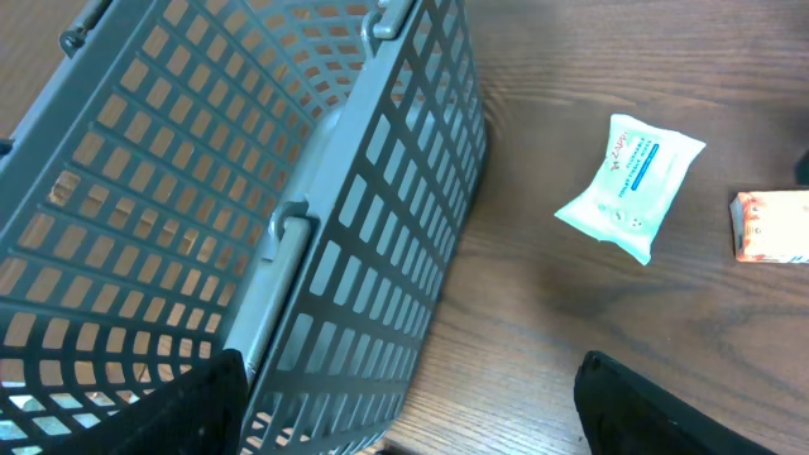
depth of the orange snack packet seen at (x=767, y=212) (cm) = 31.6
left or right the pale teal plastic wipes packet seen at (x=620, y=209) = right
